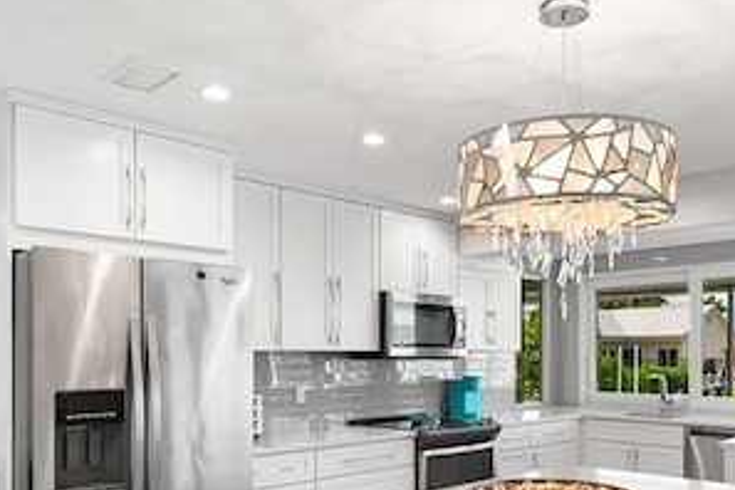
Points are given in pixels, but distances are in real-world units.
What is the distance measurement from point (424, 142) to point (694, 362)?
332cm

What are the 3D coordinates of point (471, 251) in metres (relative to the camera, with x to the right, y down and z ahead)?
(0.75, 0.06, 5.26)

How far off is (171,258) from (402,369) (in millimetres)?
2290

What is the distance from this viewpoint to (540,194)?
1.86m

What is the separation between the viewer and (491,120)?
3.17 metres

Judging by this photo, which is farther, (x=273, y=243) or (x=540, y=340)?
(x=540, y=340)

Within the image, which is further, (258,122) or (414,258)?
(414,258)

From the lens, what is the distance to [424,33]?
236 centimetres

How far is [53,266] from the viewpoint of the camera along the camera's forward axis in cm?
278

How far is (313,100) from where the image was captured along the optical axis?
9.78 ft

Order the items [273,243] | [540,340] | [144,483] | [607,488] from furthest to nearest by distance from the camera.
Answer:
[540,340], [273,243], [144,483], [607,488]

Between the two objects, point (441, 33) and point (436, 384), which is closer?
point (441, 33)

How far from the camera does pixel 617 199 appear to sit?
5.94 feet

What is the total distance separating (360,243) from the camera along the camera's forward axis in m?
4.61

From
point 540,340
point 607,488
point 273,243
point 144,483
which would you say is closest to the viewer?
point 607,488

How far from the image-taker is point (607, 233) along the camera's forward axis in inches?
85.0

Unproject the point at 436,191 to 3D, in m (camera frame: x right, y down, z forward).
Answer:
(0.43, -0.30, 4.50)

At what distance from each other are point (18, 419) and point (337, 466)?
1.62 metres

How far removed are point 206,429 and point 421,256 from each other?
7.48 feet

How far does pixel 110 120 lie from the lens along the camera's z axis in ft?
10.4

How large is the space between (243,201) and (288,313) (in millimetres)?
659

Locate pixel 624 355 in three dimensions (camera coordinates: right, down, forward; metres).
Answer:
(2.19, 0.94, 6.04)

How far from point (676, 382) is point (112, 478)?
447 cm
